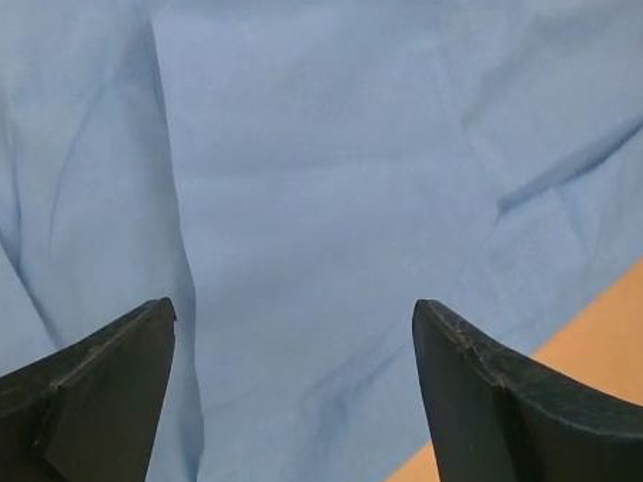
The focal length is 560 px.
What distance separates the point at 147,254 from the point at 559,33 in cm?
30.4

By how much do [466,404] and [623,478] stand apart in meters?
0.050

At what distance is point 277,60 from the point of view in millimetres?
313

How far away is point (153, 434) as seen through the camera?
0.129 m

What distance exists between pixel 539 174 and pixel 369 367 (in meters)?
0.167

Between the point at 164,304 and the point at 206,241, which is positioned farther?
the point at 206,241

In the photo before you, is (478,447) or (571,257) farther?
(571,257)

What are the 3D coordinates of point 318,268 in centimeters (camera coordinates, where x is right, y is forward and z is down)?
(-0.2, 30.2, 1.5)

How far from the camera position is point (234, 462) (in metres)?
0.277

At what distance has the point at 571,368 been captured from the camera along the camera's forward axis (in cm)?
36.1

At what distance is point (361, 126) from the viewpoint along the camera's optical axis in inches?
12.57

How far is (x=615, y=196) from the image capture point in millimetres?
380

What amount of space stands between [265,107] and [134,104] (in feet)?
0.225

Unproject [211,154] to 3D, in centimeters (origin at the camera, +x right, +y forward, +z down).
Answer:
(-5.6, 28.7, -4.4)

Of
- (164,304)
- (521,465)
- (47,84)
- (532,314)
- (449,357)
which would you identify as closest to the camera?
(521,465)

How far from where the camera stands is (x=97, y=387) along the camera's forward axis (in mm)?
96

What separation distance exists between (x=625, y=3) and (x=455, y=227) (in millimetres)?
228

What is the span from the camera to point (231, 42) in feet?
1.010

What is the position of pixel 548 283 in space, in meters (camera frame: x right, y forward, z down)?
(0.143, 0.352, 0.027)

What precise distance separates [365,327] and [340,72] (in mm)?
146

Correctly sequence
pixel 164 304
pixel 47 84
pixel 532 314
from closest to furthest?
pixel 164 304 → pixel 47 84 → pixel 532 314

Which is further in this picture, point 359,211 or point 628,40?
point 628,40

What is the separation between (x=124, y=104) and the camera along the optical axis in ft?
0.944
